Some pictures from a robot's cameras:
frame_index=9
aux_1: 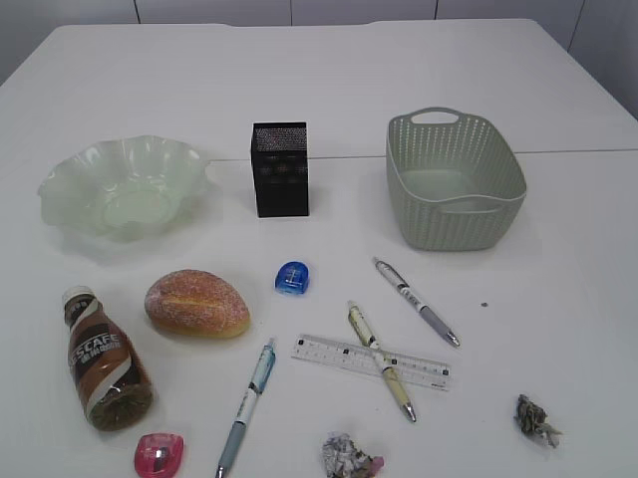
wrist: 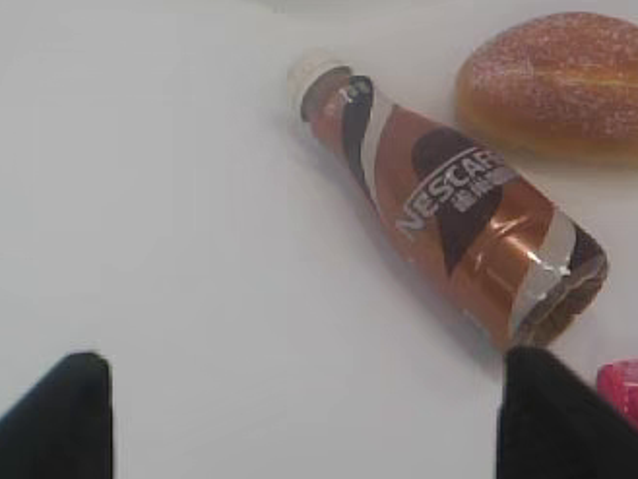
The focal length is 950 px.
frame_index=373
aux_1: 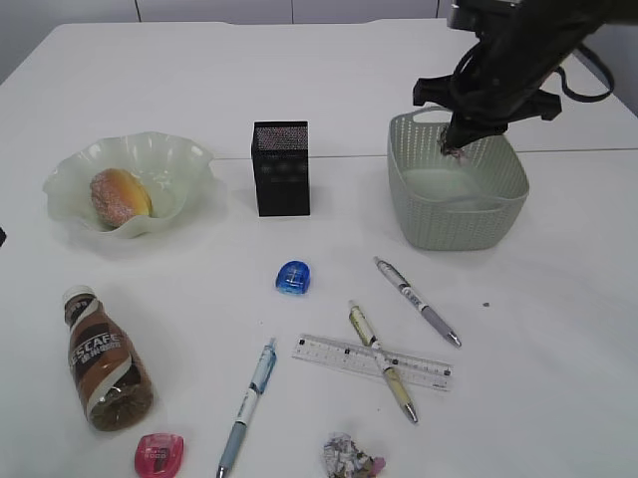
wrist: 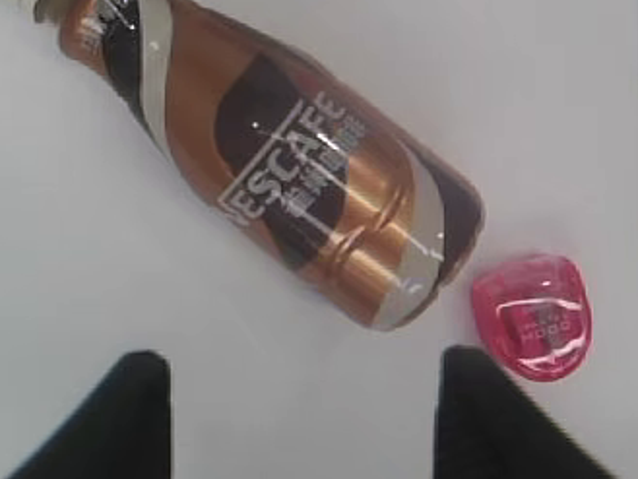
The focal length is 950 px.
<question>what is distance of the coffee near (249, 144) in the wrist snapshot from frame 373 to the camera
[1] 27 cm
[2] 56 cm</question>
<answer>[1]</answer>
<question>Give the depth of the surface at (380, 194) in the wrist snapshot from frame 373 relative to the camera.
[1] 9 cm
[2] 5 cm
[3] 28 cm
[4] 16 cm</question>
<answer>[3]</answer>
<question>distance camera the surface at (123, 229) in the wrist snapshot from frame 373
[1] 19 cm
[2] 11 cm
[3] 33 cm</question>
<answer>[3]</answer>
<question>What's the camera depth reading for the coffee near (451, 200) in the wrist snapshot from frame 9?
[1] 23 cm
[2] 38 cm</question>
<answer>[2]</answer>
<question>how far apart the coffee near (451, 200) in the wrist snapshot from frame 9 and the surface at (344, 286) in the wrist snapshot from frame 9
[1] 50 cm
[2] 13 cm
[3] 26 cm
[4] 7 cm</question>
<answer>[4]</answer>
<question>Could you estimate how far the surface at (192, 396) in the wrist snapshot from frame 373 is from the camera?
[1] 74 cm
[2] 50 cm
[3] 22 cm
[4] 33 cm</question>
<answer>[4]</answer>
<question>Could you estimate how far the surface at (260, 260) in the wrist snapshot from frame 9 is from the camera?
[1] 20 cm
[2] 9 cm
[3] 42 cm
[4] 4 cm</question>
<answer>[3]</answer>
